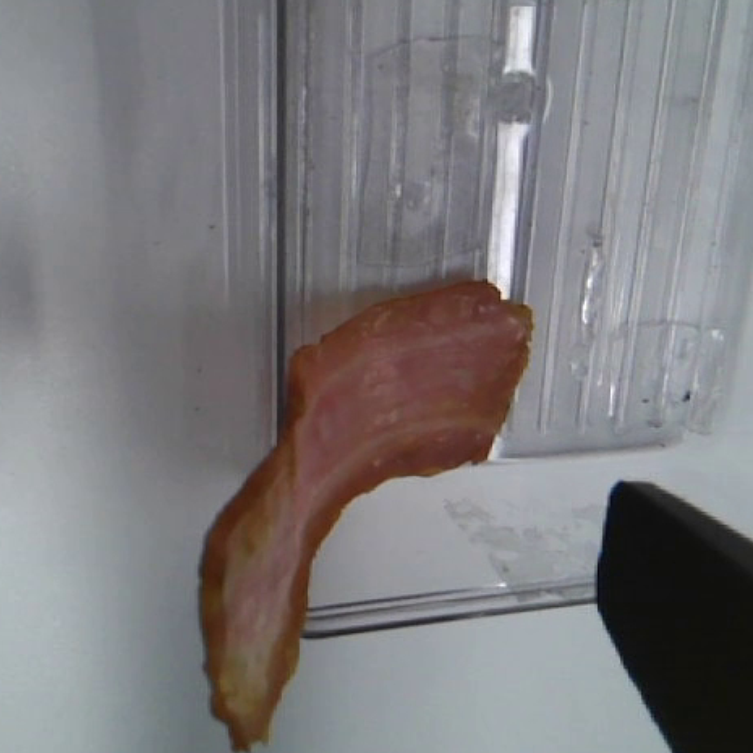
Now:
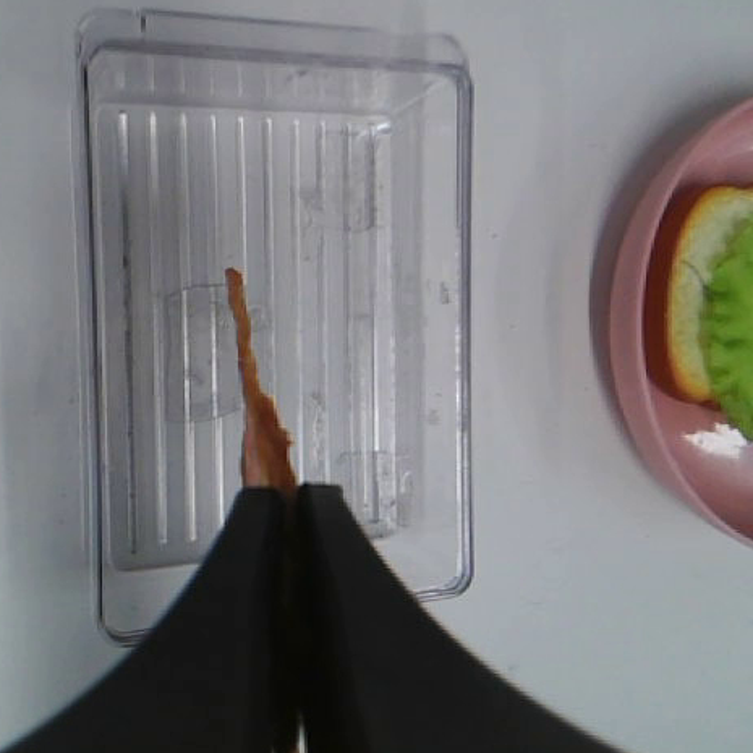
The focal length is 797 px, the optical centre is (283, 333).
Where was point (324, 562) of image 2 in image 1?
on the gripper
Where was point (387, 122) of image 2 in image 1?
out of view
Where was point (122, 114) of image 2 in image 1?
out of view
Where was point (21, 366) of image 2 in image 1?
[136, 167]
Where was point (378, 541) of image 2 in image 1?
[653, 453]
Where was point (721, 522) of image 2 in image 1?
out of view
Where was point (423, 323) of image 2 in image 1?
out of view
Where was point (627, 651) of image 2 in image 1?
out of view
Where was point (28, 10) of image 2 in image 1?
out of view
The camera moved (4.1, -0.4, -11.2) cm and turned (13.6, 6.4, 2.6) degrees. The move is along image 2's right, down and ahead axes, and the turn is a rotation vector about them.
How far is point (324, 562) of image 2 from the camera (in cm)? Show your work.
In image 1: it moves with the camera, so can't triangulate
Estimated depth ≈ 9.2 cm
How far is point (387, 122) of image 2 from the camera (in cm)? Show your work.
In image 1: out of view, so can't triangulate
Estimated depth ≈ 32.1 cm
